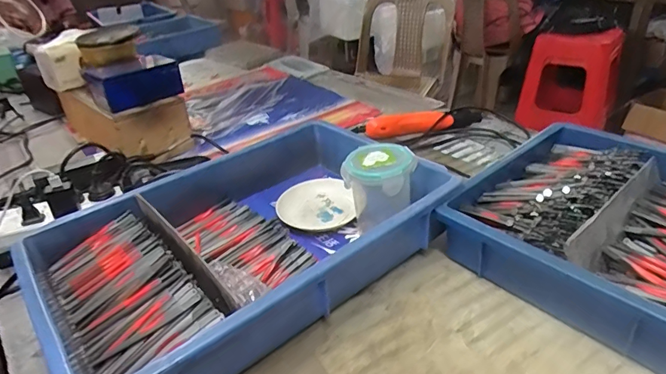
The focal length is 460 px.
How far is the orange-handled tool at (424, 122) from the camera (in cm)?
81.4
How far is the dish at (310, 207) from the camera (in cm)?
62.5
